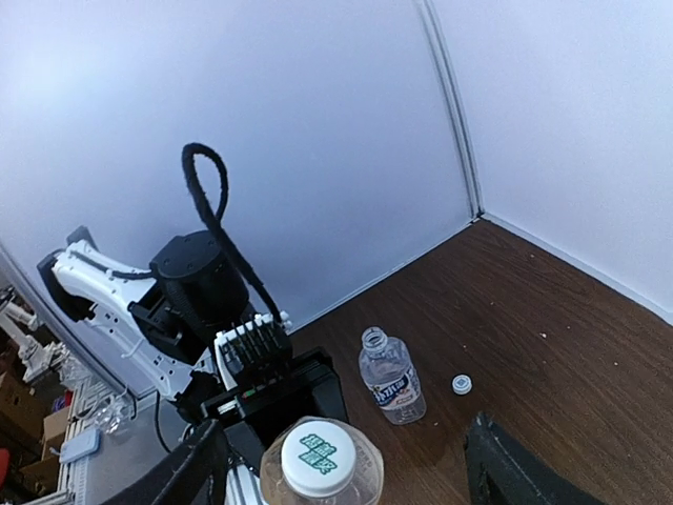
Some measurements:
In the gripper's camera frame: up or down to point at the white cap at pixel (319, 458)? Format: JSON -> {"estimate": "down"}
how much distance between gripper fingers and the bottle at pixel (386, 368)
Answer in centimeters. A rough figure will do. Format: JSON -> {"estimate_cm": 35}
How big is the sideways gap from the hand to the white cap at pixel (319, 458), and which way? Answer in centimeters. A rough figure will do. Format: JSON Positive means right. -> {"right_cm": -1}
